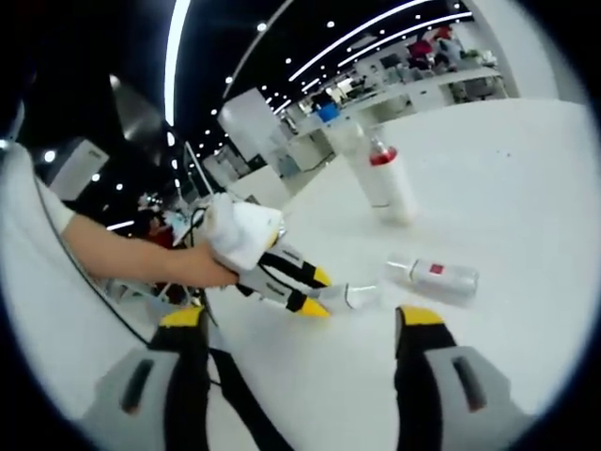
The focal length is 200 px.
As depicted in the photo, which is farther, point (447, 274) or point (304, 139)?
point (304, 139)

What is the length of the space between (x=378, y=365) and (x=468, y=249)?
0.189m

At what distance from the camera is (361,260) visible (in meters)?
0.315

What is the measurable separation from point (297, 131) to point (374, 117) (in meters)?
1.734

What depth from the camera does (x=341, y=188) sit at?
58.6cm

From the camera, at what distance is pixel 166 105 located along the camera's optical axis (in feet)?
6.882

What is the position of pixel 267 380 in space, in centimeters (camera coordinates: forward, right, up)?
(21.4, -5.0, -22.4)

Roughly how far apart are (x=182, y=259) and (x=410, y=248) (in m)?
0.324

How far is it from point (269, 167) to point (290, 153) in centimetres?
186.2

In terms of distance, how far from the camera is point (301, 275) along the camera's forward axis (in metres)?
0.274

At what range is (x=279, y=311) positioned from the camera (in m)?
0.324

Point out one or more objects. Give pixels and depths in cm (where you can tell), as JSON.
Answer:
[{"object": "bottle", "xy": [352, 296], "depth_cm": 25.6}, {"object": "black cable", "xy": [239, 395]}]

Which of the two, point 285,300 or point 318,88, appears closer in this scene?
point 285,300

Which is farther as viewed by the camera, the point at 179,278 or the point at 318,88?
the point at 318,88

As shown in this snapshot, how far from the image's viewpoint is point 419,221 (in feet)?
0.975

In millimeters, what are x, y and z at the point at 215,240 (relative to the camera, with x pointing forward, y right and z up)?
(171, -81, -15)

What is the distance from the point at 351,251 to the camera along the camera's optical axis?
346 mm

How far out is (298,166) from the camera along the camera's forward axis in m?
4.259
